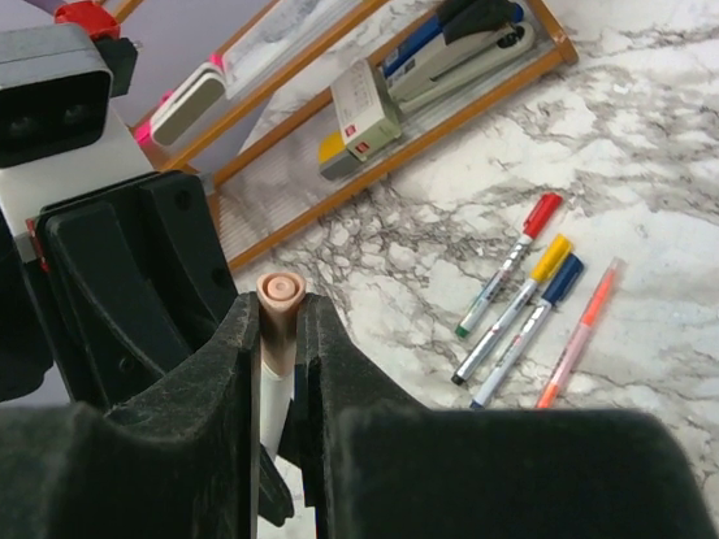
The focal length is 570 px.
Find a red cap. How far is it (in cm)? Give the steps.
Pixel: (550, 199)
Opposite edges: (526, 235), (555, 193)
Span in pixels = √((555 - 526)² + (235 - 193)²) = 51 px
Physical span ≈ 4.2 cm
Distance = focal length × physical span / span in pixels = 570 × 4.2 / 51 = 46.9 cm
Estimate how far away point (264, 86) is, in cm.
55.8
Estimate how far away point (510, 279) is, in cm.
46.5
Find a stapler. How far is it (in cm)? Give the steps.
Pixel: (475, 37)
Opposite edges: (387, 89), (515, 4)
Span in pixels = √((515 - 387)² + (89 - 4)²) = 154 px
Physical span ≈ 14.6 cm
Distance = focal length × physical span / span in pixels = 570 × 14.6 / 154 = 54.0 cm
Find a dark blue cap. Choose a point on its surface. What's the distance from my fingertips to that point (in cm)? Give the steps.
Where the fingertips would meet: at (286, 304), depth ≈ 14.9 cm
Dark blue cap: at (570, 269), depth ≈ 42.5 cm
Forward = object depth - fingertip depth = 42.5 - 14.9 = 27.6 cm
Right of the fingertips ≈ 20.2 cm
Down from the fingertips ≈ 0.8 cm
Straight-line distance = √(forward² + right² + down²) = √(27.6² + 20.2² + 0.8²) = 34.2 cm
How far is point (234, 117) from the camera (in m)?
0.571
